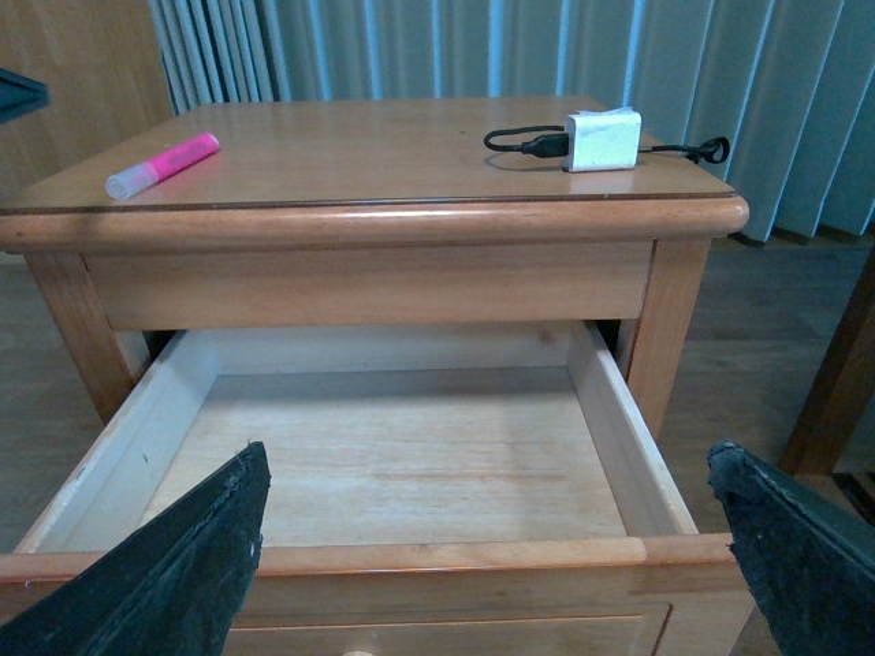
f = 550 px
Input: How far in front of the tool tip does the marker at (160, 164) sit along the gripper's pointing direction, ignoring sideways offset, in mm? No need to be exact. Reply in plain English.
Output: The remaining forward travel before the fingers are even with the marker at (160, 164) is 306 millimeters.
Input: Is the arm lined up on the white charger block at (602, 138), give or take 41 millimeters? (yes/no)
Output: no
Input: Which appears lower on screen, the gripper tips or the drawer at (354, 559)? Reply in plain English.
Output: In the picture, the drawer at (354, 559) appears lower than the gripper tips.
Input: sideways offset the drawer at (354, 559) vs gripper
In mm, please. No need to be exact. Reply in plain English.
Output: Relative to the jaws, the side-to-side position of the drawer at (354, 559) is 44 millimeters left.
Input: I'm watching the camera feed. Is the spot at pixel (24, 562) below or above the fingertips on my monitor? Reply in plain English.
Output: The spot at pixel (24, 562) appears below the fingertips in the photo.
